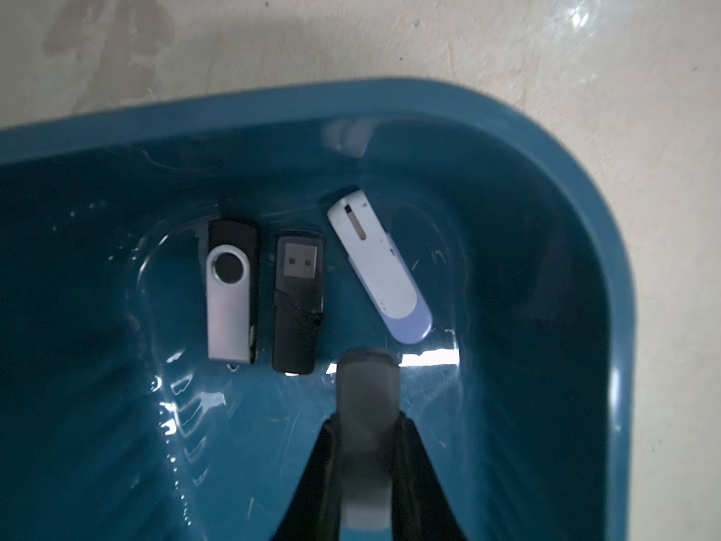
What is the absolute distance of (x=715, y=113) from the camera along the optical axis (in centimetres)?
10.5

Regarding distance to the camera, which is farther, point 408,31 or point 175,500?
point 175,500

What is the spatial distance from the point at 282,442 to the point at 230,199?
0.099 metres

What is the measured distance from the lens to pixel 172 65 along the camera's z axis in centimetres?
10.8

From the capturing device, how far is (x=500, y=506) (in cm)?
12.1

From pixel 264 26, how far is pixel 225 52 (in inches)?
0.63

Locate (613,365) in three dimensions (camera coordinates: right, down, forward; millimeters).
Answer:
(49, 17, 56)

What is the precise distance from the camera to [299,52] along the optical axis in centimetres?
10.6

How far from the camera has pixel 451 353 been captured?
12.5 cm

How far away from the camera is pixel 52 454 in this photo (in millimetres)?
102

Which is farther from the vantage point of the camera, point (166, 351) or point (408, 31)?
point (166, 351)

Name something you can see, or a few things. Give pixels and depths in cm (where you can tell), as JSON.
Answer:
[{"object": "black capped drive", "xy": [298, 304], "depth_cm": 11.4}, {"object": "white-lilac drive", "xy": [380, 271], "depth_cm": 11.1}, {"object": "grey usb drive", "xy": [365, 388]}, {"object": "swivel drive", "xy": [232, 300], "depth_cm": 11.5}]

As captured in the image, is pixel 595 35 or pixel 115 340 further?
pixel 115 340

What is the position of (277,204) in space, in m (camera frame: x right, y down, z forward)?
(-0.031, -0.023, 0.114)

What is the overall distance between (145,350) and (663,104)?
219 millimetres

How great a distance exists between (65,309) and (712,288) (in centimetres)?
24.5

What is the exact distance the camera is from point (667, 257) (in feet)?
0.383

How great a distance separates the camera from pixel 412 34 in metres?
0.103
